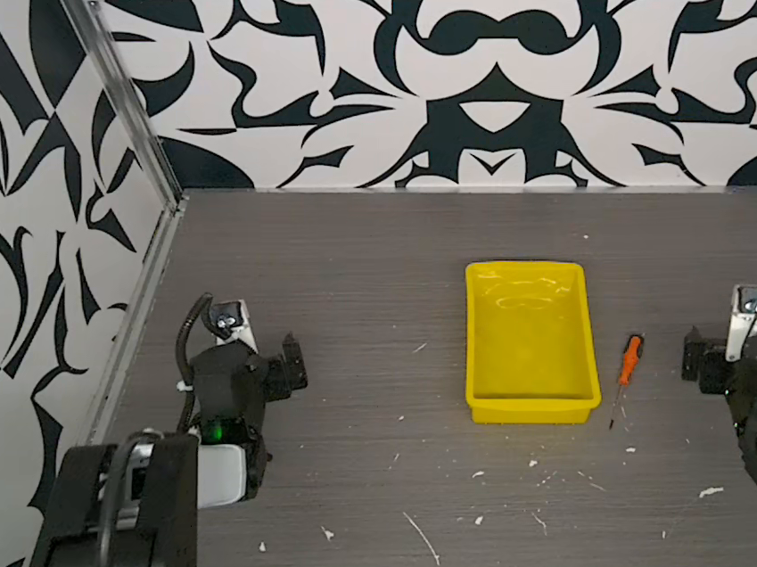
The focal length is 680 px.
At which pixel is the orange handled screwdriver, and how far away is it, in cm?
(632, 350), 100.1 cm
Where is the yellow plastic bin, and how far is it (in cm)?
(529, 339), 104.5 cm
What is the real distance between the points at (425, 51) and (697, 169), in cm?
55.4
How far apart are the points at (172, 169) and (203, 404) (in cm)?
66.0
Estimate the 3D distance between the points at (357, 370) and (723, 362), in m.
0.51
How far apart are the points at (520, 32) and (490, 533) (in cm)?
72.4
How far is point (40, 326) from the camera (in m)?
0.91
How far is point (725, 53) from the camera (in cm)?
106.7
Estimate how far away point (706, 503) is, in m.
0.88
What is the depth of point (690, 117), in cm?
115.4
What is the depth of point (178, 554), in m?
0.48
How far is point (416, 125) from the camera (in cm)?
117.6
